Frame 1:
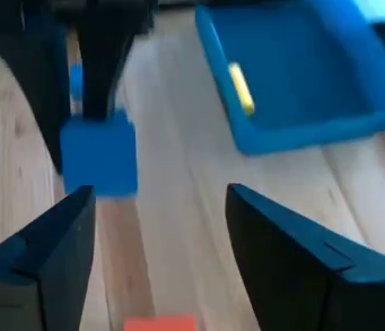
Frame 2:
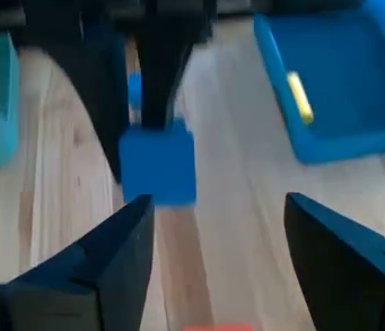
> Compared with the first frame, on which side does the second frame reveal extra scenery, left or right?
Left
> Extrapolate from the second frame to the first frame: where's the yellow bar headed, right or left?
Left
